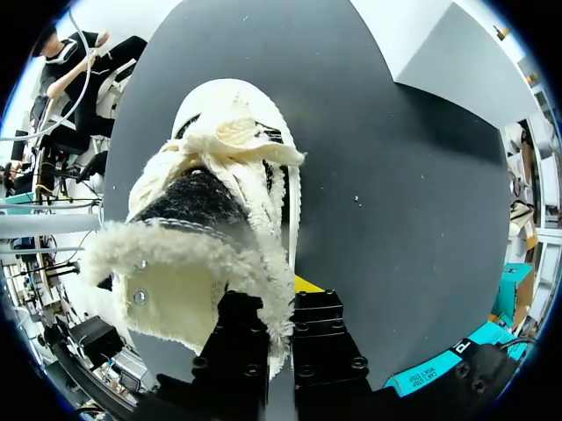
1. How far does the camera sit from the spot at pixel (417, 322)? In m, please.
0.146m
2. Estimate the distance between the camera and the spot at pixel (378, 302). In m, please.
0.150m
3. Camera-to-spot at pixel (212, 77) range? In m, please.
0.158m
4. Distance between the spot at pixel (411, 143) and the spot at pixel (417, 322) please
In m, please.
0.206m
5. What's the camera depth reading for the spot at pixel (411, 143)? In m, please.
0.148m
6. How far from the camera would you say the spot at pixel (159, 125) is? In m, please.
0.162m
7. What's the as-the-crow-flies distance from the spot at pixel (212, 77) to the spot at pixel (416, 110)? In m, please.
0.233m
